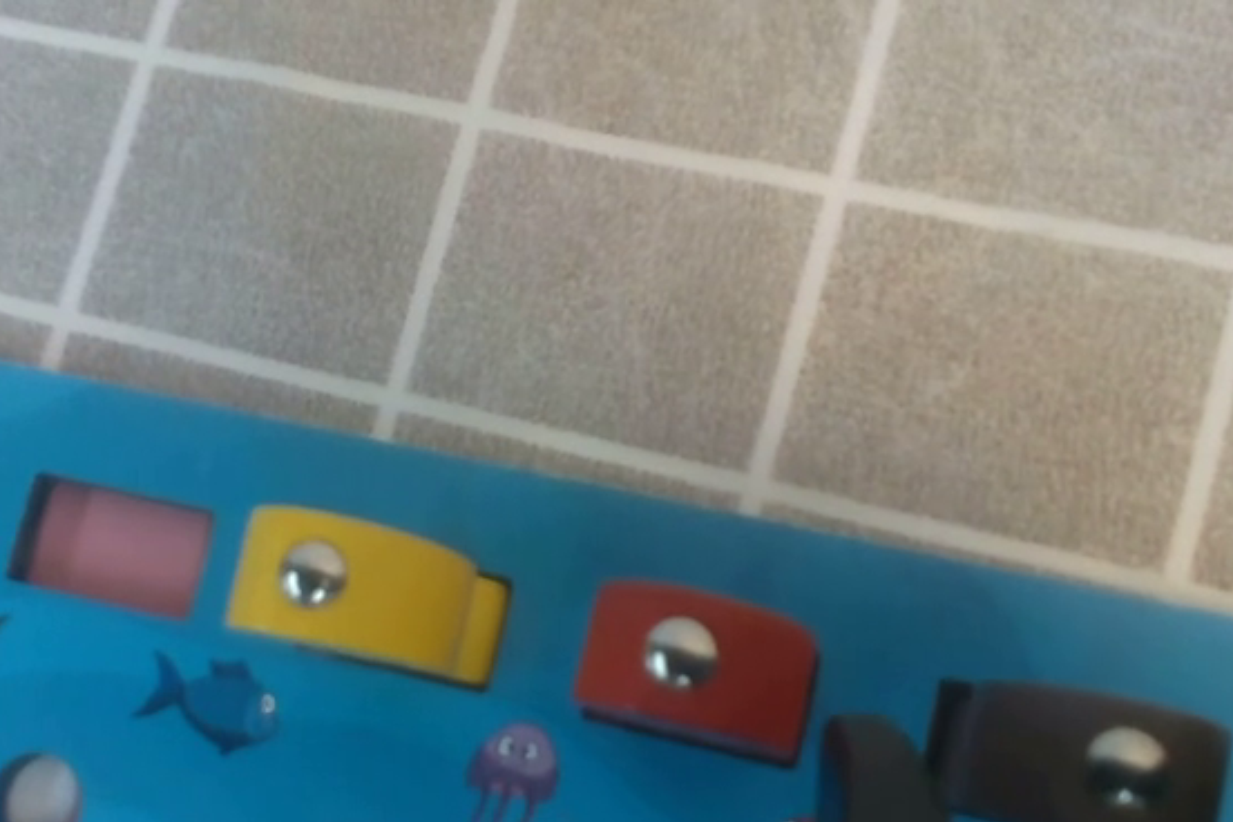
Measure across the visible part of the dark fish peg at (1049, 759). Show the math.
Physical size ≈ 3.0 cm
Endpoints: (929, 733), (1219, 796)
Size in the image = √((1219 - 929)² + (796 - 733)²) = 297 px
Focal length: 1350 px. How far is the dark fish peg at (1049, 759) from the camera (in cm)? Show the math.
Distance = focal length · physical size / size in the image = 1350 · 3.0 / 297 = 13.6 cm
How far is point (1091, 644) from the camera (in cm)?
14.8
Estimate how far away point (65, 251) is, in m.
0.184
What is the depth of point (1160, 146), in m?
0.162
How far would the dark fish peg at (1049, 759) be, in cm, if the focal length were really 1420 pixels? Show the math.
Distance = focal length · physical size / size in the image = 1420 · 3.0 / 297 = 14.3 cm
